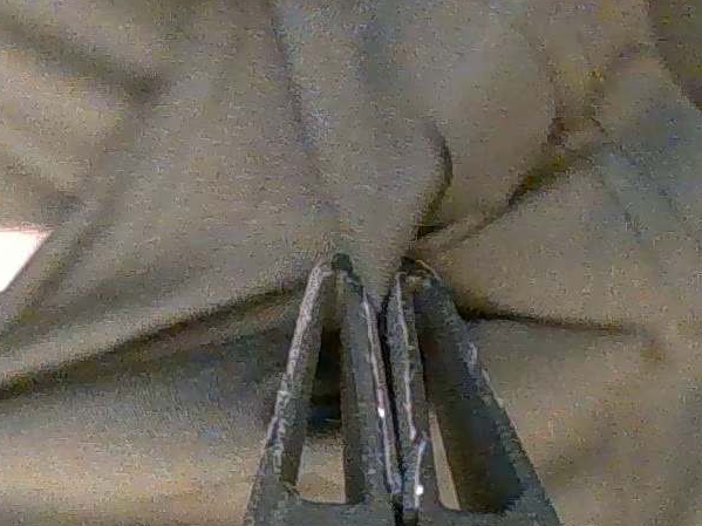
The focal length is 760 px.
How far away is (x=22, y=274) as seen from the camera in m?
0.142

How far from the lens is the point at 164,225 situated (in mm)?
141

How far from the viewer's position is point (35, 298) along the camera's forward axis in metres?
0.144

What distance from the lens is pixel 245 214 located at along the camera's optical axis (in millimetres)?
139

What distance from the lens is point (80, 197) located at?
142 millimetres

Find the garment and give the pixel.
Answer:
(490,110)

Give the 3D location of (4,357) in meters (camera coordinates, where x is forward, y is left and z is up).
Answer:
(0.143, 0.068, -0.019)

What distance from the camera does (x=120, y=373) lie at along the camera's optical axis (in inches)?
5.72

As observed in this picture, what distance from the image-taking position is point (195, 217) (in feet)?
0.459

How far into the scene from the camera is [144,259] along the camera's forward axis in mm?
141
